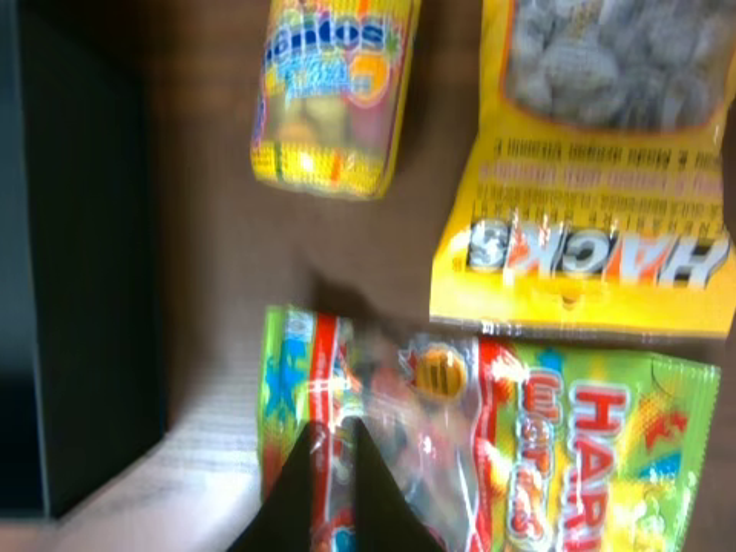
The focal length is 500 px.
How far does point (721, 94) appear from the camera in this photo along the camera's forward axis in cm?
18.6

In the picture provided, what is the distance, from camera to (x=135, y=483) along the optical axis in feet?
0.776

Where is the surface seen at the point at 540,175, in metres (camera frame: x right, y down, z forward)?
(0.062, -0.037, 0.187)

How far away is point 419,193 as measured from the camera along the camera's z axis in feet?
0.735

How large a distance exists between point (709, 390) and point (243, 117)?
22.9 cm

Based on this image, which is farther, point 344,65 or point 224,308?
point 224,308

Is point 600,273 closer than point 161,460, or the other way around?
point 600,273

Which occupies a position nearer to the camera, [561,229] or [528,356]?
[561,229]

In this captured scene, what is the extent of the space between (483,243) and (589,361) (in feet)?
0.225

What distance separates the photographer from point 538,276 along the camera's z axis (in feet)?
0.657

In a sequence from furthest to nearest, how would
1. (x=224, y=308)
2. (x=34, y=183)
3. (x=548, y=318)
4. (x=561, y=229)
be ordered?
1. (x=224, y=308)
2. (x=548, y=318)
3. (x=561, y=229)
4. (x=34, y=183)

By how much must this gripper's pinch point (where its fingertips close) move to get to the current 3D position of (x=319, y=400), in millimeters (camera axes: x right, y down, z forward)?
(-11, 15, 103)

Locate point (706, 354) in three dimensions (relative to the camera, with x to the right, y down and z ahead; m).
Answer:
(0.141, 0.033, 0.219)

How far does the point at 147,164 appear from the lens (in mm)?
229

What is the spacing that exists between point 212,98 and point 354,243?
96mm

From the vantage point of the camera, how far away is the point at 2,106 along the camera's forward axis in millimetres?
228

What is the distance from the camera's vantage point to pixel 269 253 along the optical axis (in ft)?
0.752

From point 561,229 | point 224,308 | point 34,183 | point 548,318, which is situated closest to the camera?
point 34,183

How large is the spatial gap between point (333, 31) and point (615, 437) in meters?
0.190

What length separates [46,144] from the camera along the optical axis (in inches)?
6.33

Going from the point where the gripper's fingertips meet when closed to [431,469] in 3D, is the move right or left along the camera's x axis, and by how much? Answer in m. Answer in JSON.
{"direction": "right", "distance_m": 0.034}

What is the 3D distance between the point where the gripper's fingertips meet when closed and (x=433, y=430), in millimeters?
123

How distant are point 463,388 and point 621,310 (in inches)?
2.72

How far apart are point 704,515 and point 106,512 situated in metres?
0.273

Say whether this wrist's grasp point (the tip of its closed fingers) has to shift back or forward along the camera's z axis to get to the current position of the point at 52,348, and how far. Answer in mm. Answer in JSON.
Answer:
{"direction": "forward", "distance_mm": 64}

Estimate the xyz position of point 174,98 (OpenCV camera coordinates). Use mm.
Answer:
(-93, -85, 230)

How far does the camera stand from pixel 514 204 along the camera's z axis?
0.622 feet
